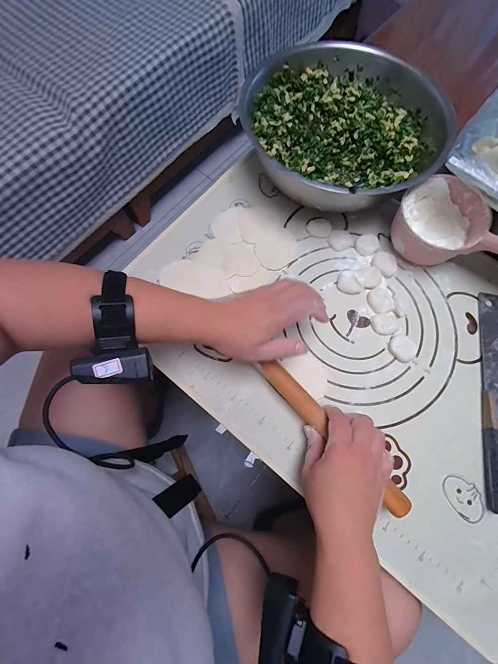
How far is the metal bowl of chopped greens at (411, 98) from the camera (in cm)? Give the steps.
Opposite edges: (240, 123), (457, 123)
Real size: about 34.5 cm
Size in the image = 457 - 240 = 217 px
Focal length: about 300 px
Depth = focal length * real size / size in the image = 300 * 34.5 / 217 = 47.7 cm
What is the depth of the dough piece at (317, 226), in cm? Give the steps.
Opposite edges: (305, 228), (332, 228)
Real size: about 4.2 cm
Size in the image = 332 - 305 = 27 px
Depth = focal length * real size / size in the image = 300 * 4.2 / 27 = 46.7 cm
